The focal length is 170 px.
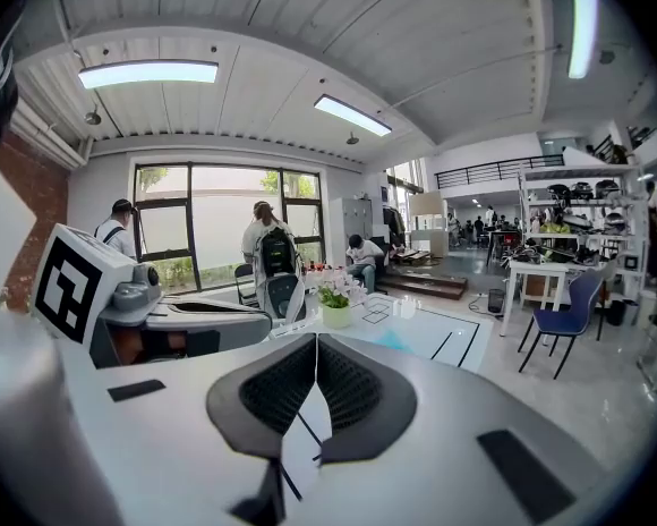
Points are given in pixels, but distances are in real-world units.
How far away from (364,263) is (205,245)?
2671mm

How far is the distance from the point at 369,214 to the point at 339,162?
137.2 centimetres

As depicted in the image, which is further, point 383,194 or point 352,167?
point 383,194

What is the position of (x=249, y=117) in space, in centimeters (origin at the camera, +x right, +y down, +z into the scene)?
(-107.2, -201.5, 176.8)

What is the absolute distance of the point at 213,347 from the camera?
4.33 inches

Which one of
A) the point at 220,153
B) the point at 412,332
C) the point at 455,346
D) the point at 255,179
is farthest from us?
the point at 255,179

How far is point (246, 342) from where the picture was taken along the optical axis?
0.132m

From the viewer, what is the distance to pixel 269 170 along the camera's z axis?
2985 mm

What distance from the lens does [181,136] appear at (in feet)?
5.387

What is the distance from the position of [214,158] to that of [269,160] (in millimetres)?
951

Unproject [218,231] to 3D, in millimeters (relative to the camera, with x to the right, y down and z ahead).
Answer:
(-1886, -519, 2573)

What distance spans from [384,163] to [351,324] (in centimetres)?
403.2

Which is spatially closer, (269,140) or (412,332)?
(412,332)

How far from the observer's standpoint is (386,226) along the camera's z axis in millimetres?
3957

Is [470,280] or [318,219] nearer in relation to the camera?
[470,280]

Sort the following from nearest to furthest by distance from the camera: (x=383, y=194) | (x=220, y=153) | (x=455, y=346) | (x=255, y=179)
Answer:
(x=455, y=346)
(x=220, y=153)
(x=255, y=179)
(x=383, y=194)

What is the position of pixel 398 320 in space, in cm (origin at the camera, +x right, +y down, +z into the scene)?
(27.8, 22.9, 64.8)

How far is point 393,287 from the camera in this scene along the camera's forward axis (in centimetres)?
336.2

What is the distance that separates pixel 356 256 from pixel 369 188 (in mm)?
2475

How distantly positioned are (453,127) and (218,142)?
394.9 centimetres

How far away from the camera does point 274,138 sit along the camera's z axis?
245.7cm

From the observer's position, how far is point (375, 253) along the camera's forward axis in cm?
271.7

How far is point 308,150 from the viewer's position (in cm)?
299.8
